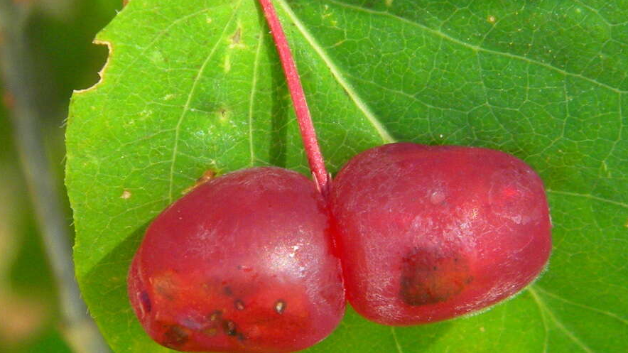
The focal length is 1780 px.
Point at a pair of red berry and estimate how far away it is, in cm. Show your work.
Location: (340, 248)
Edges: (128, 286), (547, 211)
Span in pixels = sqrt((547 - 128)**2 + (286 - 211)**2) = 426 px
Real span ~ 1.5 cm
Depth = focal length * real span / span in pixels = 1780 * 1.5 / 426 = 6.3 cm
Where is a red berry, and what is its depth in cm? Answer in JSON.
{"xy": [437, 231], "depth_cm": 6.3}
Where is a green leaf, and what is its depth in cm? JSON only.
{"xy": [540, 84], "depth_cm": 6.7}
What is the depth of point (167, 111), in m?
0.067
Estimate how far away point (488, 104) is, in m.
0.068
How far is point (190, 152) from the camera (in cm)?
6.7
